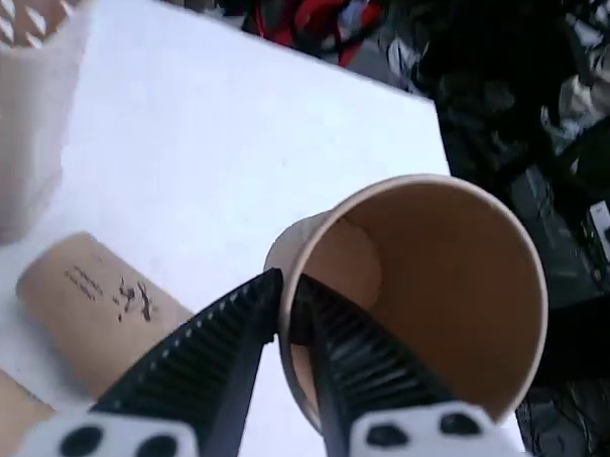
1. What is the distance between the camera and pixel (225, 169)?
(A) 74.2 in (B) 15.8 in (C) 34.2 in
B
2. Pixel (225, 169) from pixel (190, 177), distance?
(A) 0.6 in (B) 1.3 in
B
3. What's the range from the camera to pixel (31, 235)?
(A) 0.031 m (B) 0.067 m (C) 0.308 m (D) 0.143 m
C
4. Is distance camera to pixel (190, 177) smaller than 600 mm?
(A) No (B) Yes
B
